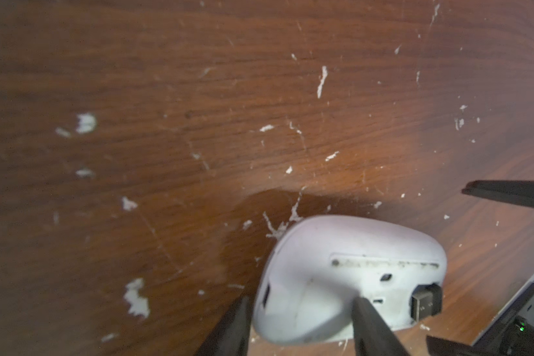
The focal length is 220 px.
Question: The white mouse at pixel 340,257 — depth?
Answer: Approximately 9.0 cm.

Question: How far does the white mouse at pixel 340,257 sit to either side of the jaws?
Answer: It comes to 1.7 cm to the right.

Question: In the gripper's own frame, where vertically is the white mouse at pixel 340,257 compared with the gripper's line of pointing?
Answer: Approximately 1.8 cm up.

